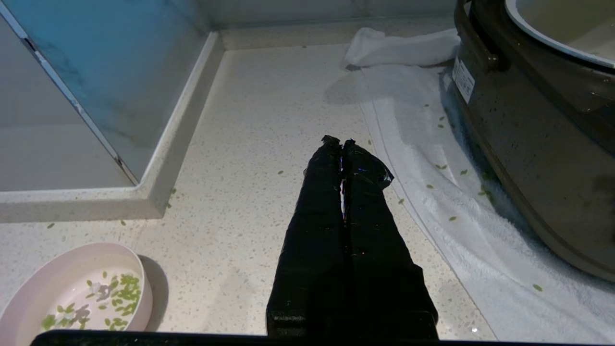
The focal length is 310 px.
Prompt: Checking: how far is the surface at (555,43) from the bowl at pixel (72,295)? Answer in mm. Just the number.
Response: 500

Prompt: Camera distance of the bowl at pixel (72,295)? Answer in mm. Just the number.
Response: 305

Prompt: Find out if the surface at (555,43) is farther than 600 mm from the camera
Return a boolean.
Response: false

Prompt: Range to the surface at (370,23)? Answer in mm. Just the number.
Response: 620

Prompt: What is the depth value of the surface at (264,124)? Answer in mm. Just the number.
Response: 485

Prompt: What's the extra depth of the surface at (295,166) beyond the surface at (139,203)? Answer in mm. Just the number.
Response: 64

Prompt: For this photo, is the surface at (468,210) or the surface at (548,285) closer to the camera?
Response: surface at (548,285)

